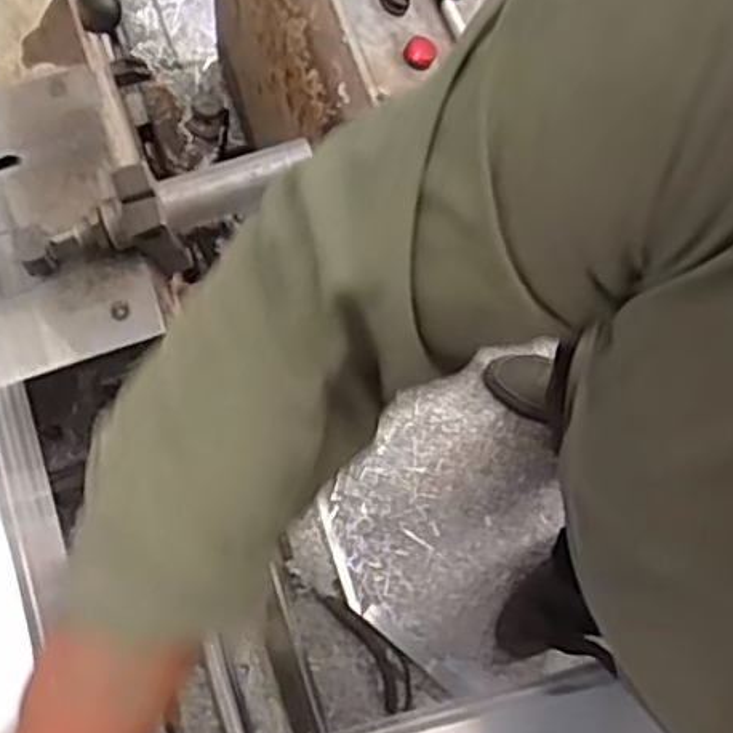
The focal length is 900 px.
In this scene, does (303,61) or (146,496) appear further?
(303,61)

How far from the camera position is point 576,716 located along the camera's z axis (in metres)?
0.684

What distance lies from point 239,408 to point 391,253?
0.097 meters

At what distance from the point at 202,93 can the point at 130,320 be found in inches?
25.69

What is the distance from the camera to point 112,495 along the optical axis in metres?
0.376

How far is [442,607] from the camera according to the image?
1432 millimetres

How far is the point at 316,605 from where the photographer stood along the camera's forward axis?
47.40 inches

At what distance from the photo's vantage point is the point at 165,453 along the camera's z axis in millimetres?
362

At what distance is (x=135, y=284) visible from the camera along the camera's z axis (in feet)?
2.082

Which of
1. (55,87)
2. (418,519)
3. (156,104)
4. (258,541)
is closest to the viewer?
(258,541)

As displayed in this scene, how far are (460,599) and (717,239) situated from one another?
4.211 feet

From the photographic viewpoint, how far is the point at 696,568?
1.095ft

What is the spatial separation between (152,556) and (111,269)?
0.327 metres

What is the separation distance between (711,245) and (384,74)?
0.617 metres

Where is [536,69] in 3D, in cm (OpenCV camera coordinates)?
(4.7, -8.1, 24.3)

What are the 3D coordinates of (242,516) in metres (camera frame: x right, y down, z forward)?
(-0.050, 0.061, 0.367)

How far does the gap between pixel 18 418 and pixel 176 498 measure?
0.928 ft

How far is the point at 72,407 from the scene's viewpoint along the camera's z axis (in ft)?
2.777

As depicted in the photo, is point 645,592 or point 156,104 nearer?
point 645,592

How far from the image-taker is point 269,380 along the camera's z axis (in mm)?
355

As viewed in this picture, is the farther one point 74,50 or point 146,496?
point 74,50

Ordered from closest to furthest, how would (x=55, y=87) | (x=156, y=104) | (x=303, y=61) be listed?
(x=55, y=87), (x=303, y=61), (x=156, y=104)

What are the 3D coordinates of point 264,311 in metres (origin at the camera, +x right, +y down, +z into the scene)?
(-0.039, -0.021, 0.344)
